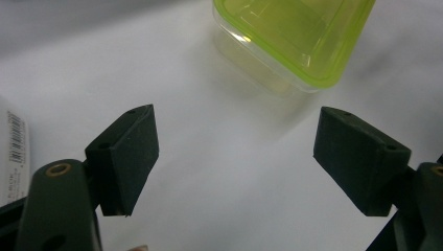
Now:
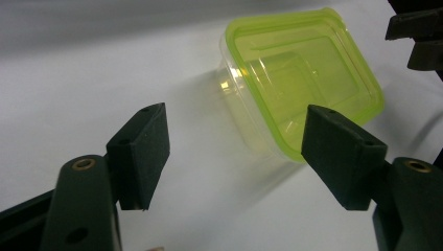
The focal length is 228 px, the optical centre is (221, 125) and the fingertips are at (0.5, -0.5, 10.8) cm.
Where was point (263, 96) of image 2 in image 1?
[266, 41]
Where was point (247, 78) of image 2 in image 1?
[243, 30]
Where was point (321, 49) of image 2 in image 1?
out of view
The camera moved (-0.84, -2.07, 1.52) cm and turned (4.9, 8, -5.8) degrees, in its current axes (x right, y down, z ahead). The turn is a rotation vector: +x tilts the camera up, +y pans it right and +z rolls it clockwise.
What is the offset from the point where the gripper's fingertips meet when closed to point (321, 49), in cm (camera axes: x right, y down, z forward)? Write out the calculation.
In image 1: out of view, so can't triangulate
Estimated depth ~ 22.8 cm
Right of the camera = (x - centre x) * depth / focal length = (321 - 221) * 22.8 / 228 = 10.0 cm
Down from the camera = (y - centre y) * depth / focal length = (49 - 125) * 22.8 / 228 = -7.6 cm
From the fingertips = (right, down, depth) - fingertips = (10.0, -7.6, 22.8) - (0.5, -0.5, 10.8) = (9.5, -7.1, 12.0) cm
Would closing now pinch that exact spot? no
